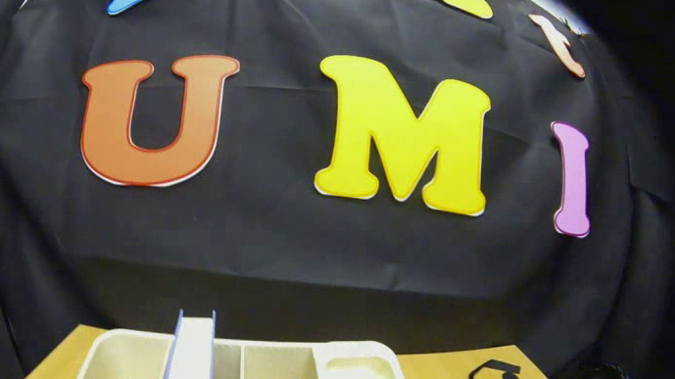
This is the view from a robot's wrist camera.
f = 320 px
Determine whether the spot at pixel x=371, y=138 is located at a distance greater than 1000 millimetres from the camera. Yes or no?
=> no
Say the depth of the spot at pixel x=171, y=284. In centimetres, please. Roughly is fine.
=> 46 centimetres
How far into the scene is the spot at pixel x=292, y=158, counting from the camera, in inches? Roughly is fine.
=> 21 inches
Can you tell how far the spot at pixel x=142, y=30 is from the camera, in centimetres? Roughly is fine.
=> 46 centimetres
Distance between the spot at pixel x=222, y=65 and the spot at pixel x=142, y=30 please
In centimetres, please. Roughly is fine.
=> 20 centimetres
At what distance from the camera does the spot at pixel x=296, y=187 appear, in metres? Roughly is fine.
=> 0.53 metres
